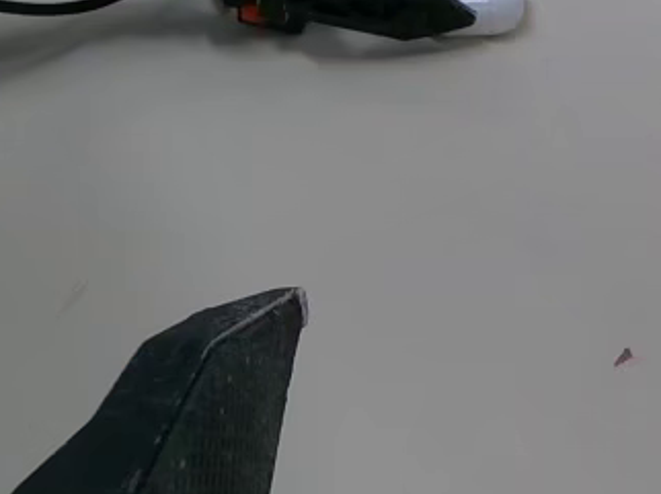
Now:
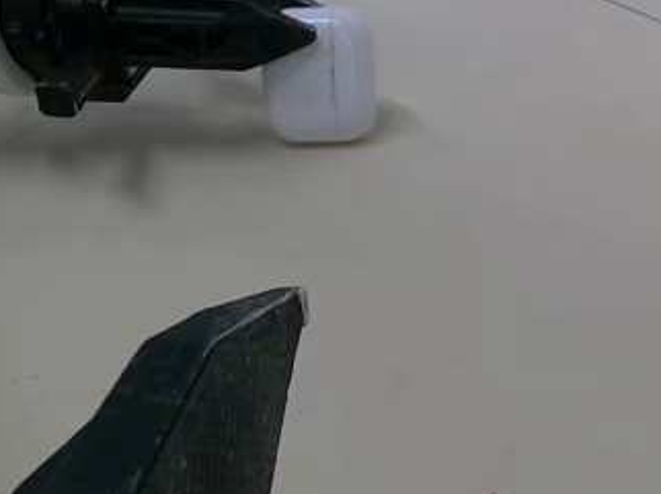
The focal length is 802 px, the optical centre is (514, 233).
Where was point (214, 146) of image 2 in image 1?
[368, 50]
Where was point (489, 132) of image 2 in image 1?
[627, 65]
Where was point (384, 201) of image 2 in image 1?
[525, 116]
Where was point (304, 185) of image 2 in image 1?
[451, 93]
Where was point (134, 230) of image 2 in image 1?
[296, 115]
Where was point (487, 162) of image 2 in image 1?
[623, 93]
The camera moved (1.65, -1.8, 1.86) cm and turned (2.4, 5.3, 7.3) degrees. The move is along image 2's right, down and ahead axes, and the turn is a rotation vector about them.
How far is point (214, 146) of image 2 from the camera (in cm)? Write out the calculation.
Same point in image 1: (368, 50)
Lens distortion: small
With the camera's turn undone = (368, 50) rotated by (-2.4, -5.3, -7.3) degrees = (271, 106)
Disparity in x = 271 - 214 = 57 px
Pixels from centre = 271 - 514 = -243 px
Depth = (focal length * move right - pixels from centre * move ahead) / disparity = (802 * 1.65 - (-243) * 1.86) / 57 = (1323.3 - (-451.98)) / 57 = 1775.28 / 57 = 31.1 cm
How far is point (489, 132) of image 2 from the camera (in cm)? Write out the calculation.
Same point in image 1: (627, 65)
Lens distortion: small
With the camera's turn undone = (627, 65) rotated by (-2.4, -5.3, -7.3) degrees = (532, 93)
Disparity in x = 532 - 489 = 43 px
Pixels from centre = 532 - 514 = 18 px
Depth = (focal length * move right - pixels from centre * move ahead) / disparity = (802 * 1.65 - 18 * 1.86) / 43 = (1323.3 - 33.48) / 43 = 1289.82 / 43 = 30.0 cm
